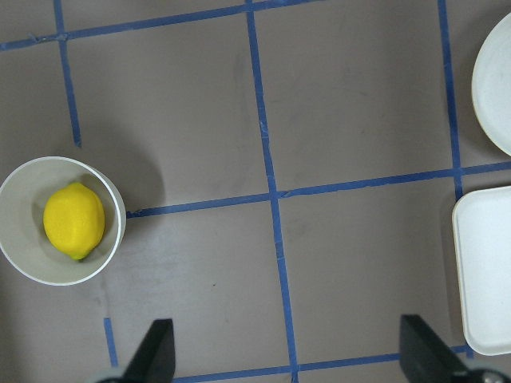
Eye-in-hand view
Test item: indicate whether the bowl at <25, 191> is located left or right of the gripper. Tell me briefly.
Left.
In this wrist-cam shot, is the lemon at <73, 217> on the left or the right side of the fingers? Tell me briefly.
The lemon at <73, 217>? left.
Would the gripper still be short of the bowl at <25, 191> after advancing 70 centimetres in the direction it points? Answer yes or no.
No
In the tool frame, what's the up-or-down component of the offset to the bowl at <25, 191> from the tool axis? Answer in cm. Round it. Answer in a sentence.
The bowl at <25, 191> is 3 centimetres up.
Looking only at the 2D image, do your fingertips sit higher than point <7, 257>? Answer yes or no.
No.
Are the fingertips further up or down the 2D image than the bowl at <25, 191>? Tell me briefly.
The fingertips are further down in the 2D image.
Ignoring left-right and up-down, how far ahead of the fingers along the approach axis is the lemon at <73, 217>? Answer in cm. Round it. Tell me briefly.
The lemon at <73, 217>: 28 centimetres.
